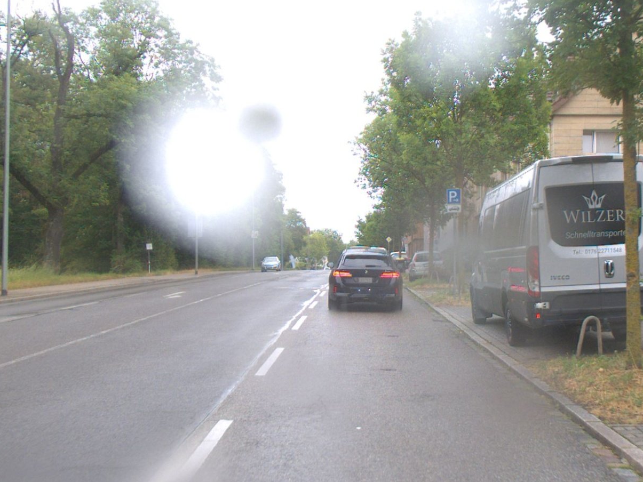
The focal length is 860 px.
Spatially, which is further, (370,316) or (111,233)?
(111,233)

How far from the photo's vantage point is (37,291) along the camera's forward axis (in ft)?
110

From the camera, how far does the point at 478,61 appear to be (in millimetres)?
24202

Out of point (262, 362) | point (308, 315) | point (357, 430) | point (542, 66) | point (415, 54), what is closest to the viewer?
point (357, 430)

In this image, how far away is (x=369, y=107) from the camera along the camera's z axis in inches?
1491

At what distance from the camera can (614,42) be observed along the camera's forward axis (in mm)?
8666

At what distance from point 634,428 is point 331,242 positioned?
1410 centimetres

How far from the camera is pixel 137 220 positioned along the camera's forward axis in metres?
64.9

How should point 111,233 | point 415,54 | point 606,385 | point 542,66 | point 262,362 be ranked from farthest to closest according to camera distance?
1. point 111,233
2. point 415,54
3. point 262,362
4. point 542,66
5. point 606,385

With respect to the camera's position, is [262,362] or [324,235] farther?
[324,235]

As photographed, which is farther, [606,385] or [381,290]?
[381,290]

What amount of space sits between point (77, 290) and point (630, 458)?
30.5 m

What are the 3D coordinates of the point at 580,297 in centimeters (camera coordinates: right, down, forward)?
(354, 74, 1163)

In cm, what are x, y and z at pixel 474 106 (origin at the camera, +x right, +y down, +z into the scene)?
(497, -416, 2785)

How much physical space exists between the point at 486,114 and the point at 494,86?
0.88 metres

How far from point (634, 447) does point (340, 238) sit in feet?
47.8

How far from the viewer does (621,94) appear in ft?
30.5

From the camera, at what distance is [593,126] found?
35.7 meters

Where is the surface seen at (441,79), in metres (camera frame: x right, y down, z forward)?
(3.45, -4.44, 24.69)

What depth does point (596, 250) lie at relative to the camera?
1169 centimetres

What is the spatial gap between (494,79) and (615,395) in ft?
59.6

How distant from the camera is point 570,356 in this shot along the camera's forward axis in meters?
11.2

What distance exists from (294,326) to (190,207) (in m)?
55.7
